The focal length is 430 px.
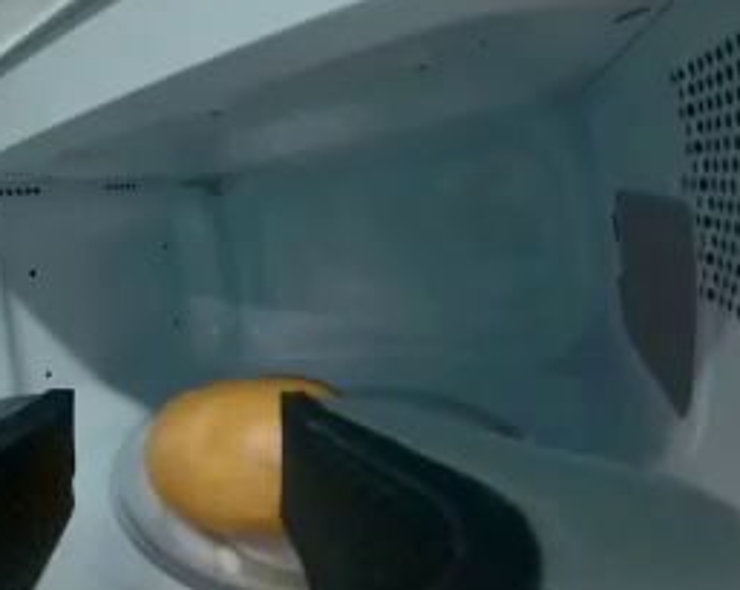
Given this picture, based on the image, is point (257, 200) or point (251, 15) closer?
point (251, 15)

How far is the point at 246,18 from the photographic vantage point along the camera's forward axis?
0.258ft

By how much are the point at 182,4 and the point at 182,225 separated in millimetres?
283

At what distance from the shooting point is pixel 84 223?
0.23 metres

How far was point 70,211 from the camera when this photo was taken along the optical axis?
21.7 centimetres

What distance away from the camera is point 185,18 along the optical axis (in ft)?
0.27

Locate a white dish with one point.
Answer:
(211, 585)

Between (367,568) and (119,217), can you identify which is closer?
(367,568)

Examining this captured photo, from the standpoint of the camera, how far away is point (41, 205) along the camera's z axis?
0.637 feet

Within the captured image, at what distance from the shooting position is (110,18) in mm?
84

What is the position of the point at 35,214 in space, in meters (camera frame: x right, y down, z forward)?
(-0.183, -0.039, 0.191)

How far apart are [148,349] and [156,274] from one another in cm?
5.9

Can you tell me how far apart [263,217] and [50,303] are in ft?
0.71

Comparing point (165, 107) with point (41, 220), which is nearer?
point (165, 107)

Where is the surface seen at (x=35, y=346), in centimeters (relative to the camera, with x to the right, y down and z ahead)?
(-18.3, 4.1, 20.2)

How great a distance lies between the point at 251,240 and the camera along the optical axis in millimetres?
403

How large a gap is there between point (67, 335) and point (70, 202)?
8.6 centimetres

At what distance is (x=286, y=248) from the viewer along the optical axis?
397 millimetres
